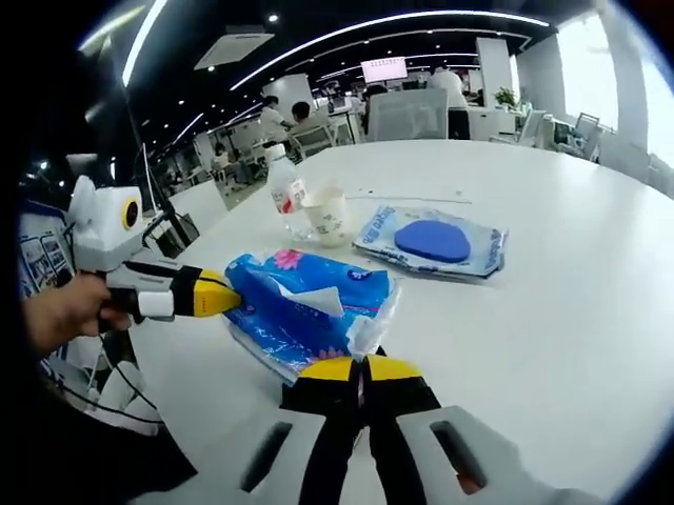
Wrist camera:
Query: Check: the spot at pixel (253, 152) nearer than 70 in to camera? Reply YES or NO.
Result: NO
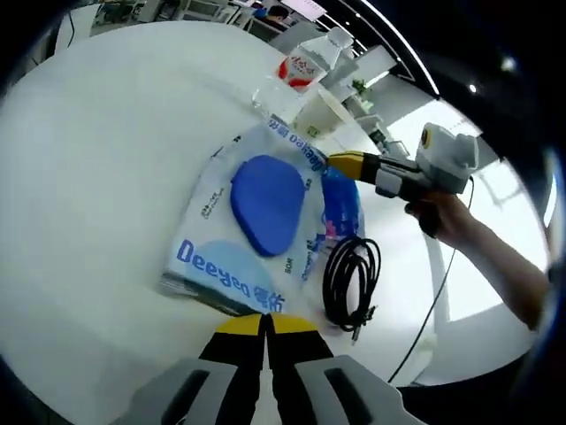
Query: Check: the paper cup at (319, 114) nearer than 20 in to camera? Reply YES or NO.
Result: YES
